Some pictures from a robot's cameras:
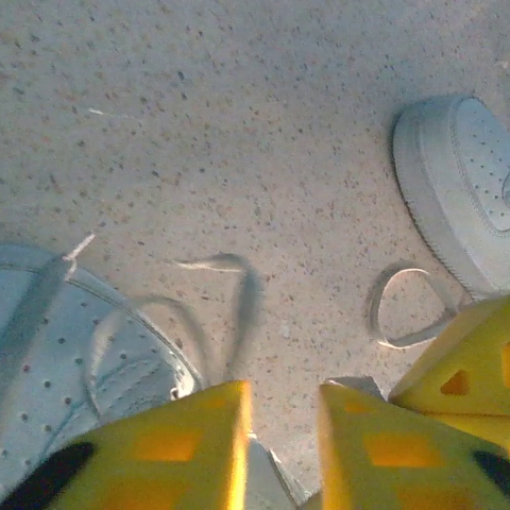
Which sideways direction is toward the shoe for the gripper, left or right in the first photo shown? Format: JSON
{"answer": "right"}
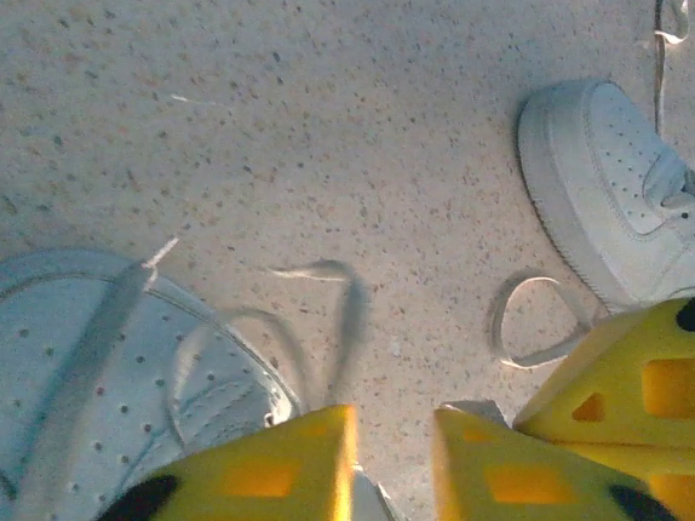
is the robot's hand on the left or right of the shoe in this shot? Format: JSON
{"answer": "left"}
